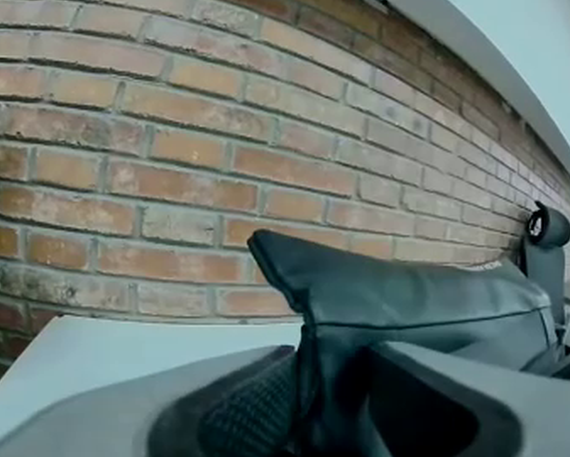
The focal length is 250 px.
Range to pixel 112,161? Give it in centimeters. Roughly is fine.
34
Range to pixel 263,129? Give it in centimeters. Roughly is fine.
41
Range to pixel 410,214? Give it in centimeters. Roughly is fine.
53
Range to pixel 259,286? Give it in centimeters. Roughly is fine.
44
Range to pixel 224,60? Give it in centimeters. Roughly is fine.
37
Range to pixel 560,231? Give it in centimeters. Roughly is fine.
64
